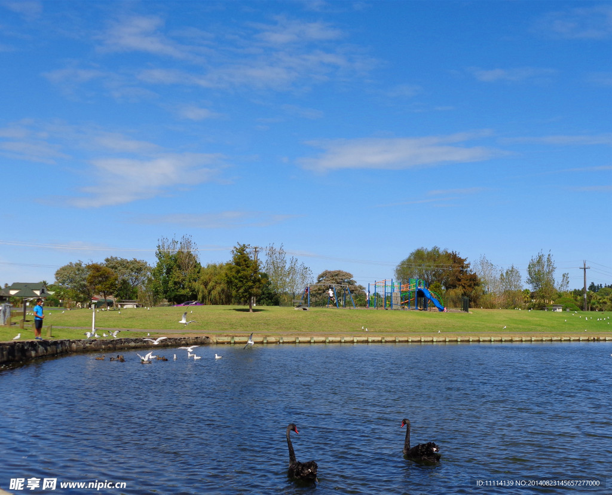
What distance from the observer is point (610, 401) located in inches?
1005

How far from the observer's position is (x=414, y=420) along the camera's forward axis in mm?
20828

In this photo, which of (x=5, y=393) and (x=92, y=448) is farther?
(x=5, y=393)

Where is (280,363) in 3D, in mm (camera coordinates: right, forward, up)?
(-1706, 36438, -7767)

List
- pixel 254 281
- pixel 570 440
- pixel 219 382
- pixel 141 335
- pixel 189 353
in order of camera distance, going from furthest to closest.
pixel 254 281
pixel 141 335
pixel 189 353
pixel 219 382
pixel 570 440

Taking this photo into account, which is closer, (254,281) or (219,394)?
(219,394)

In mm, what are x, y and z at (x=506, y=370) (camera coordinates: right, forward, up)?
(13121, 35500, -8037)

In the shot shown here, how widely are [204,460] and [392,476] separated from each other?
212 inches

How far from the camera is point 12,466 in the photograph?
555 inches

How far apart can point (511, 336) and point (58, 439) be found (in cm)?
5182

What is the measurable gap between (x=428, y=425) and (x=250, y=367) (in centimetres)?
1597

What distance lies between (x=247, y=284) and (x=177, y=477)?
184ft

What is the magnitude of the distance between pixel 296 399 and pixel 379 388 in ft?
17.2

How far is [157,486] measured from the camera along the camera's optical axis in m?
13.4

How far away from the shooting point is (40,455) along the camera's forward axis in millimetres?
15242

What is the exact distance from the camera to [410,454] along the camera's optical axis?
52.7 feet

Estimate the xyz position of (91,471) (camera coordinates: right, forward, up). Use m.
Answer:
(-5.60, 14.17, -5.85)

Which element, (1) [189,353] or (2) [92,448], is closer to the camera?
(2) [92,448]

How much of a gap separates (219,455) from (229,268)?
55761mm

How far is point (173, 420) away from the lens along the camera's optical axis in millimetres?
20078

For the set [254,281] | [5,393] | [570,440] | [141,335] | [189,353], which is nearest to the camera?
[570,440]

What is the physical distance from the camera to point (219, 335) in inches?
1975

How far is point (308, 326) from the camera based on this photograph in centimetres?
6088
